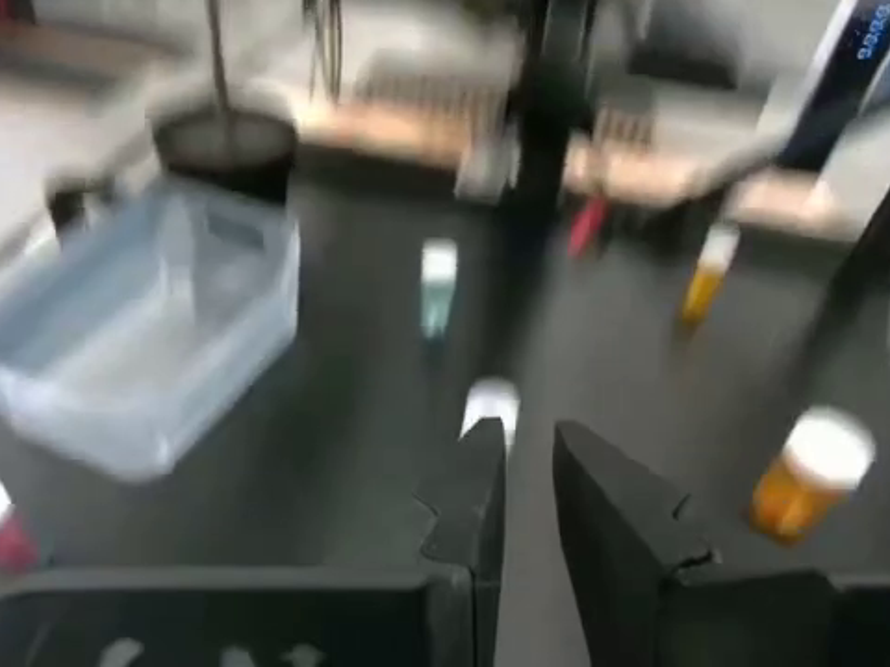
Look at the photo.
[request] How far in front of the end effector tip, along its axis, is the white cap at (831,443)?
[reply] 0.22 m
[request] Q: Based on the wrist camera image, which vertical direction must the end effector shift to point directly at the white cap at (831,443)?
[reply] down
[request] sideways offset the white cap at (831,443) vs gripper
[reply] right 0.21 m
